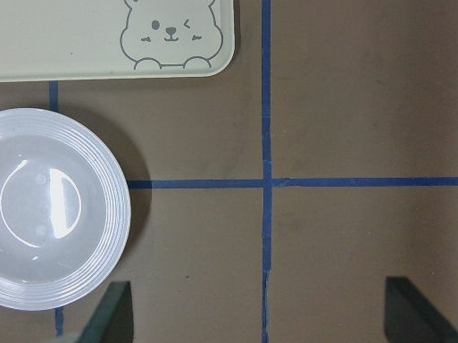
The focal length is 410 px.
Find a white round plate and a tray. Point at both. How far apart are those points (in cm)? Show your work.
White round plate: at (33, 198), depth ≈ 47.8 cm
Tray: at (45, 2), depth ≈ 46.7 cm
Difference in the image plane ≈ 22.5 cm
Depth difference = 47.8 - 46.7 = 1.1 cm
Total distance = √(difference in the image plane² + depth difference²) = √(22.5² + 1.1²) = 22.5 cm
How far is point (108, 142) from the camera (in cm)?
47.9
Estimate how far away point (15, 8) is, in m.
0.467
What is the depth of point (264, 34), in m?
0.470
